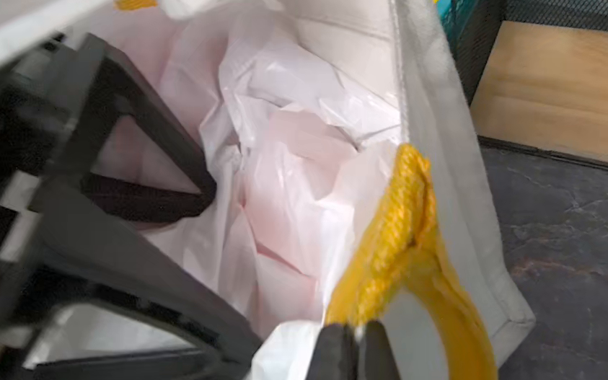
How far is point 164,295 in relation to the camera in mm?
145

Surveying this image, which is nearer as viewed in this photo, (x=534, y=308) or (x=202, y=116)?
(x=202, y=116)

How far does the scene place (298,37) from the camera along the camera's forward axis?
0.197 m

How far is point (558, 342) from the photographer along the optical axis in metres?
0.306

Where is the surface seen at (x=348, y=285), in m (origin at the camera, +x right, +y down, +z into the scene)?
(0.010, 0.017, 0.103)

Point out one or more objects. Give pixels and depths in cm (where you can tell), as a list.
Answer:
- thin white plastic bag (298,118): 18.9 cm
- yellow handle (463,342)

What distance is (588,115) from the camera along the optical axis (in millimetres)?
377

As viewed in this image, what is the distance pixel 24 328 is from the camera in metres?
0.134

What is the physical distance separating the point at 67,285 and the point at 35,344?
2.8 cm

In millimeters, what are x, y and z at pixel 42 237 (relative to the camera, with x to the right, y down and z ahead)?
(-60, 9, 125)

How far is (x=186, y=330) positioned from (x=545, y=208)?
0.966ft

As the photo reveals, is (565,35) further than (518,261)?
Yes

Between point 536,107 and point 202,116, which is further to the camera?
point 536,107

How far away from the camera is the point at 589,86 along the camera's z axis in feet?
1.287

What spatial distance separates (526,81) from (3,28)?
0.410 m

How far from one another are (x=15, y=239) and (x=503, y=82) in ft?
1.311

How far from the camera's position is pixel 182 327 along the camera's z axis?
0.507 ft

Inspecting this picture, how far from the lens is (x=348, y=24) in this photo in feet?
0.570
